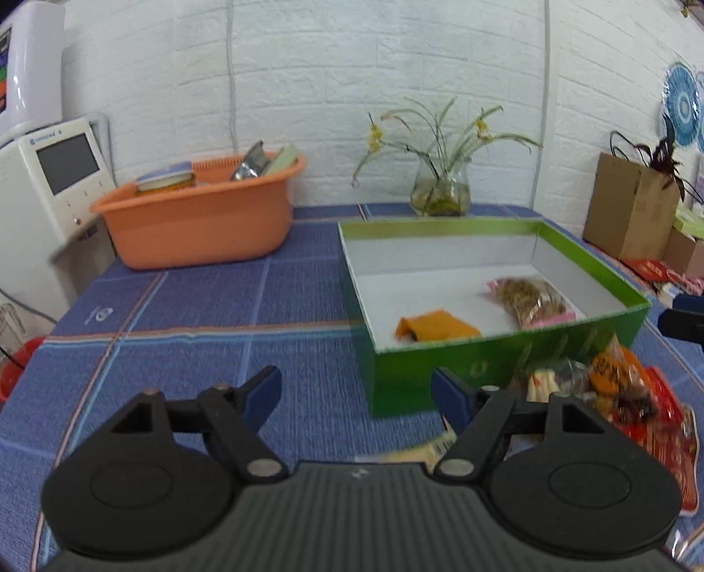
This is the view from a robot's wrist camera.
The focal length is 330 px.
the orange packet at (436,327) camera distance (meters): 0.28
3D dist the spot at pixel (300,378) to the spot at pixel (438,73) (meters): 0.60
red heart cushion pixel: red heart cushion not found
